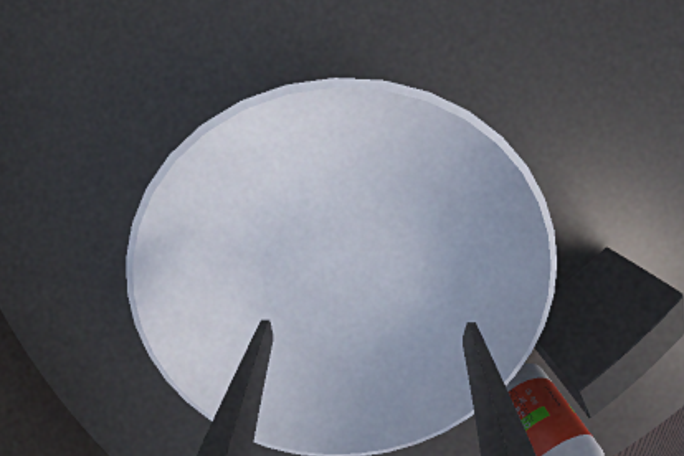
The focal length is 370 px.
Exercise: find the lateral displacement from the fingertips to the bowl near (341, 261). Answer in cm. Left by 1.2 cm.
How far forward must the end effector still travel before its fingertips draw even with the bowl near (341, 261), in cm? Around 4.6 cm.
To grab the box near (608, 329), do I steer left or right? Right.
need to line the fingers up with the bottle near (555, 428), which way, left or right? Right.
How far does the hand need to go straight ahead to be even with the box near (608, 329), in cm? Around 1.1 cm.
